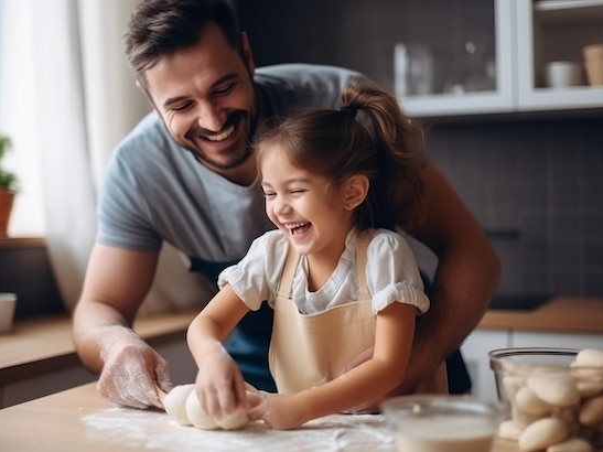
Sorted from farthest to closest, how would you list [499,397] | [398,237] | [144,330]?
[144,330]
[398,237]
[499,397]

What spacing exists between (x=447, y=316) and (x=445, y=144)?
1618 millimetres

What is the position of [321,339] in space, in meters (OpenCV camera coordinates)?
(0.03, 0.15, 1.17)

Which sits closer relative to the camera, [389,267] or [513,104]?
[389,267]

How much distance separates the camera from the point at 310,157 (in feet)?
3.71

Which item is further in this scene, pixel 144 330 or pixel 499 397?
pixel 144 330

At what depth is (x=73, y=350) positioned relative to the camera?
1.80 metres

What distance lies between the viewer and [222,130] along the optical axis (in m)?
1.43

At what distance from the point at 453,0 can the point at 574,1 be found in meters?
0.47

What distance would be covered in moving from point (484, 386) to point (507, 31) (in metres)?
1.02

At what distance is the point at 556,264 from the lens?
274 cm

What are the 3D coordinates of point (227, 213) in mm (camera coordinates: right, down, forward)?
(-138, -24, 1593)

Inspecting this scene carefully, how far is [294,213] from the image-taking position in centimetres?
113

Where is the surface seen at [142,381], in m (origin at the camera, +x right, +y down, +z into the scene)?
(-0.22, 0.22, 1.19)

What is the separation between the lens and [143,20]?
4.66 ft

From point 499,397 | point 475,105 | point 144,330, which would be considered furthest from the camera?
point 475,105

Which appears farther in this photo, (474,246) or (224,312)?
(474,246)

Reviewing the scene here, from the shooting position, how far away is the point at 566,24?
266 cm

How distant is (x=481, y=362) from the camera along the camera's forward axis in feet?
7.56

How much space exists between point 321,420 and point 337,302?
164 millimetres

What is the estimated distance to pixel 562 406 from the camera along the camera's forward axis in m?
0.92

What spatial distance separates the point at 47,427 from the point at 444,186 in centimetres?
82

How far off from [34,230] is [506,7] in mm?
1519
